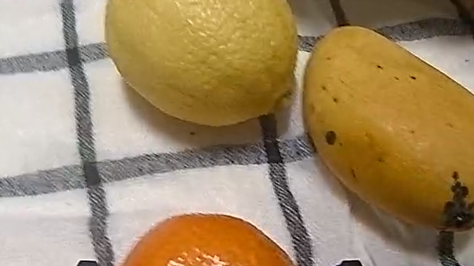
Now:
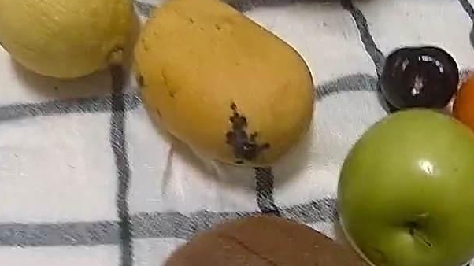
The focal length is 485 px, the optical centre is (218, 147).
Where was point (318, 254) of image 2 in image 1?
out of view
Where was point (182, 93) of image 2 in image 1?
[393, 157]
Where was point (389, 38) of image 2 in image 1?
out of view
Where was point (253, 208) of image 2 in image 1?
out of view
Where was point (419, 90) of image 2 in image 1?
out of view
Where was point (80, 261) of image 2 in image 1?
out of view
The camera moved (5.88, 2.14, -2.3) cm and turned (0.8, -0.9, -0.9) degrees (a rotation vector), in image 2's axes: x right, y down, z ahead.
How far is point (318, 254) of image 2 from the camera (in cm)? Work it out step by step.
Match in image 1: out of view, so can't triangulate
Depth ≈ 10.7 cm
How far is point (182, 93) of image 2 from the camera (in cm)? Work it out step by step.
Match in image 1: (393, 157)
Lens distortion: too large to triangulate
Depth ≈ 14.4 cm
